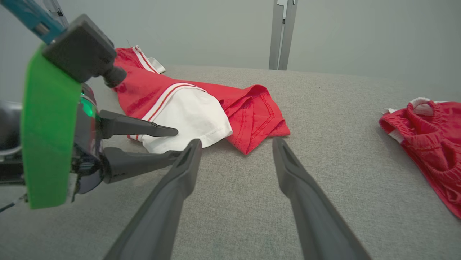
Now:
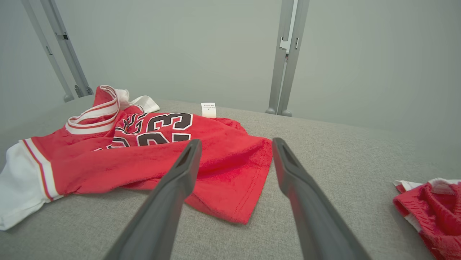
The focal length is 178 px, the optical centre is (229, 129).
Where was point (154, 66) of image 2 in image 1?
[152, 36]
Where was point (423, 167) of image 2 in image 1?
[410, 101]
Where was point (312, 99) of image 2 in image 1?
[311, 58]
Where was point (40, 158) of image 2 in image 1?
hidden
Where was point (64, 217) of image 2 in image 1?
hidden
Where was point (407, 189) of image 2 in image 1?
[391, 112]
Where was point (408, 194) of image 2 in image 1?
[392, 114]
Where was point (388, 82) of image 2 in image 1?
[385, 34]
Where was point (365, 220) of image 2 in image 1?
[354, 138]
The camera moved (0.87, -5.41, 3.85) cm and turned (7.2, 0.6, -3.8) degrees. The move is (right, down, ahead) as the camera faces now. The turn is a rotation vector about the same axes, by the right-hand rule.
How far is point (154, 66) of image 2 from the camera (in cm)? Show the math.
Match in image 1: (152, 36)
Lens distortion: small
Corrected for the turn = (152, 36) rotated by (-7.2, -0.6, 3.8) degrees = (159, 58)
Disparity in y = 58 - 66 = -8 px, too small to triangulate
Estimated depth ≈ 78.1 cm
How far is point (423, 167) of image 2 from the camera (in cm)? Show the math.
Match in image 1: (410, 101)
Lens distortion: too large to triangulate
Estimated depth ≈ 28.2 cm
